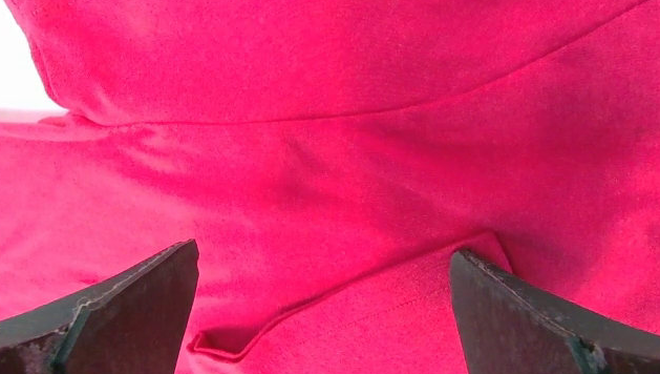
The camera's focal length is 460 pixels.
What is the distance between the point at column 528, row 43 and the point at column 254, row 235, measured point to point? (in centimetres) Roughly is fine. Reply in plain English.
About 12 cm apart.

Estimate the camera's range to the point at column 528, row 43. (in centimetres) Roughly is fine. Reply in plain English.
Its depth is about 13 cm.

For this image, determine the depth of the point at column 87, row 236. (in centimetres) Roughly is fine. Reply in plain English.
Roughly 24 cm from the viewpoint.

